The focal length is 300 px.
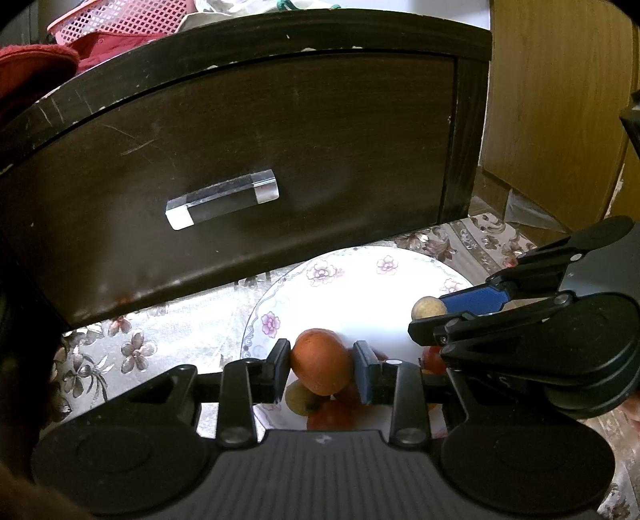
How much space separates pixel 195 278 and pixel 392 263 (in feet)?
0.59

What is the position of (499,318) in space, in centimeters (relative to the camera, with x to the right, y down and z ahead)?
(7.5, 1.7, 10.9)

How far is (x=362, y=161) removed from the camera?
243mm

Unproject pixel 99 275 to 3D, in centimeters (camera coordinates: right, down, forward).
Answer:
(-20.7, -0.2, 22.1)

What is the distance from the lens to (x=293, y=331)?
224 millimetres

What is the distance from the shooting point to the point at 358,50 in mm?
173

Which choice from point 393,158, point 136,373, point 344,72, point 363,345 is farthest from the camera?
point 393,158

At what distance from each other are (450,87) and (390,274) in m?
0.18

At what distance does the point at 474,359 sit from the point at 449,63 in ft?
0.81

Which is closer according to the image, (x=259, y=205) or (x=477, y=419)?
(x=477, y=419)

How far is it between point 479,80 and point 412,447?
0.999 ft

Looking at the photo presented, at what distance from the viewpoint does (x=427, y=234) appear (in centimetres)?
29.2

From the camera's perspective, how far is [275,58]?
163mm

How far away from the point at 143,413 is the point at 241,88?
19.9 centimetres

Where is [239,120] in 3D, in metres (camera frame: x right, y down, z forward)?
(-0.060, -0.113, 0.187)

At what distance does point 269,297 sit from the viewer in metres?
0.22

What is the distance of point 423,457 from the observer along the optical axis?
51mm

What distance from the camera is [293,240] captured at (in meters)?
0.28

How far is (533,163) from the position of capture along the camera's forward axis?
579mm

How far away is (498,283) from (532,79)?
71.1 centimetres

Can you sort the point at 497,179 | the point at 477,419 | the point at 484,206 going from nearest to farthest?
1. the point at 477,419
2. the point at 497,179
3. the point at 484,206

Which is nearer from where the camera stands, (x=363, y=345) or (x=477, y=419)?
(x=477, y=419)

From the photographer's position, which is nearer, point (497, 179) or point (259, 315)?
point (259, 315)
